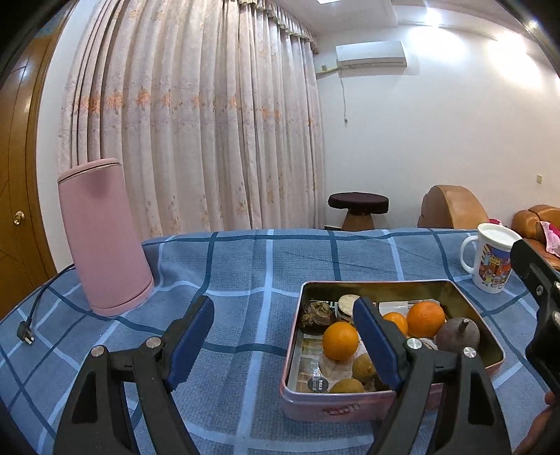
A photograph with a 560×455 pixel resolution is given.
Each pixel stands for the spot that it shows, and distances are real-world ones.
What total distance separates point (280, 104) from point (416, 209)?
72.07 inches

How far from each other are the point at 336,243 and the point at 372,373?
23.0 cm

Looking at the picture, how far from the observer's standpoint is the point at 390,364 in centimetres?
6.4

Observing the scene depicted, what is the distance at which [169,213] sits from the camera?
1.04 meters

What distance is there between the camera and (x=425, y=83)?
4.789 ft

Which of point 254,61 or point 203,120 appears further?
point 254,61

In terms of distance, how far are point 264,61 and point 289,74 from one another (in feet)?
1.35

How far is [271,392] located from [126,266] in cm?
26.8

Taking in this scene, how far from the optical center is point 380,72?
1.69m

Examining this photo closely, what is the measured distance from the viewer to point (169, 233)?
106.5 centimetres

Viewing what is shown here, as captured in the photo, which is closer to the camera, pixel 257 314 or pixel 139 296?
pixel 257 314

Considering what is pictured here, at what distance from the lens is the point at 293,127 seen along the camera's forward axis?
1.88 metres

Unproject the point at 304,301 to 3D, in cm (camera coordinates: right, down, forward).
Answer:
(2.6, 7.0, 24.2)

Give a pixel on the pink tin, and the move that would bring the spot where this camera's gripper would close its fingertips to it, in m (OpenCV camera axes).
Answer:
(350, 408), offset (0.048, 0.080, -0.021)

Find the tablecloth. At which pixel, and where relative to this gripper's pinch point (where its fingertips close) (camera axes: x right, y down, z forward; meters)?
(245,266), offset (-0.058, 0.005, 0.208)

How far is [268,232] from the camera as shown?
0.37 meters

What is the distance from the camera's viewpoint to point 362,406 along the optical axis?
0.11 m

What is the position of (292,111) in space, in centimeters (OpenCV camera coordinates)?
(10.2, -126.7, 182.2)

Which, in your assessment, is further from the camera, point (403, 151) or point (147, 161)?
point (403, 151)
